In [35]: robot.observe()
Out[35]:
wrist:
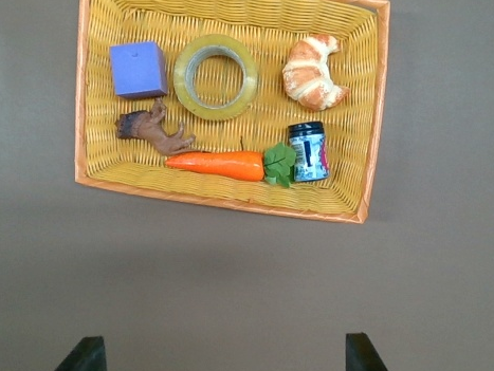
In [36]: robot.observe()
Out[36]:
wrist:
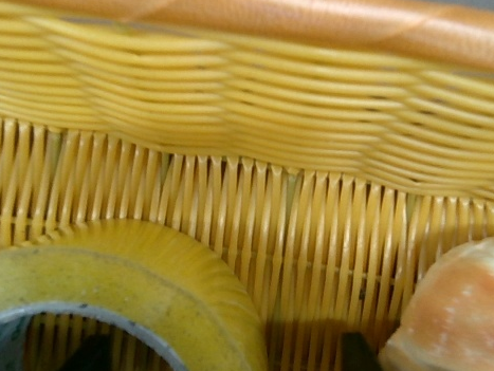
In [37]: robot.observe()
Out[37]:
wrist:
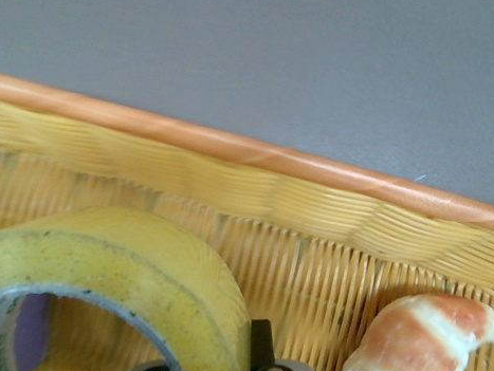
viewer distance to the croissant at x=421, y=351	18.8 cm.
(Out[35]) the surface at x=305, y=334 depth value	61.8 cm.
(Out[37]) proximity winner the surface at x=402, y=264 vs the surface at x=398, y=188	The surface at x=398, y=188.
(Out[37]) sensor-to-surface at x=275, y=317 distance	23.2 cm.
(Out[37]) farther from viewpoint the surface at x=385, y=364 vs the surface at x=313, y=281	The surface at x=313, y=281.
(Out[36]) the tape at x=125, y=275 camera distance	10.7 cm.
